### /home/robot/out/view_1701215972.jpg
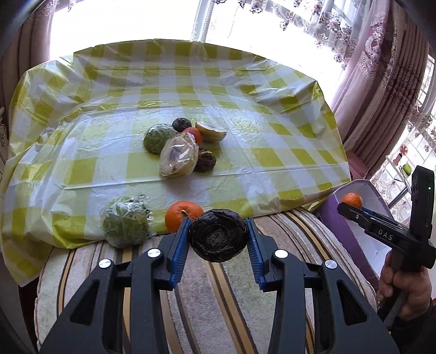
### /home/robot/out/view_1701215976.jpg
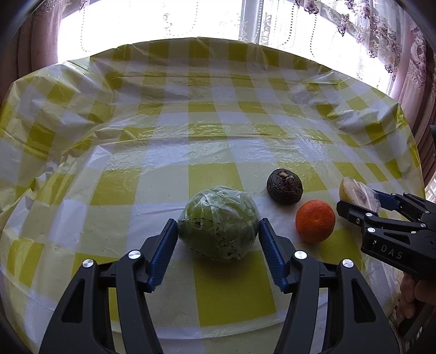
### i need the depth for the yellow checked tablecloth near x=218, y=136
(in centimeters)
24.7 centimetres

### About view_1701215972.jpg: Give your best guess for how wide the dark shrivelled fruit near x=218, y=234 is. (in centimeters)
3.7 centimetres

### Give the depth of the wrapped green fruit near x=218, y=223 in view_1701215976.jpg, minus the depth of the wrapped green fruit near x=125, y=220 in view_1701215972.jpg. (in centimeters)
-4.3 centimetres

